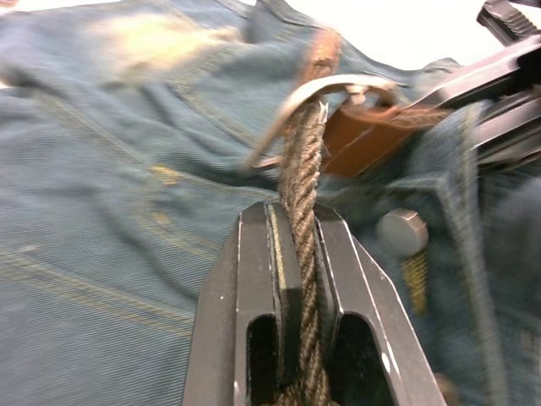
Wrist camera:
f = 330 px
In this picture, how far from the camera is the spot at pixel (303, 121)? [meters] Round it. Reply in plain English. The spot at pixel (303, 121) appears at a camera distance of 0.08 m.
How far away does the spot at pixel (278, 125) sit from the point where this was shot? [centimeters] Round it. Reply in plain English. The range from the camera to the spot at pixel (278, 125) is 9 cm.
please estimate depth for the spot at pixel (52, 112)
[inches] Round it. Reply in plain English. Relative to the camera, the spot at pixel (52, 112) sits at a depth of 9 in.
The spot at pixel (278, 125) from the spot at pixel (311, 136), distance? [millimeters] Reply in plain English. The 3D distance between the spot at pixel (278, 125) and the spot at pixel (311, 136) comes to 11 mm.
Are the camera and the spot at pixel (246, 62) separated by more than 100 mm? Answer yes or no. Yes
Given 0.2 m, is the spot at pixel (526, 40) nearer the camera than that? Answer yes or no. Yes
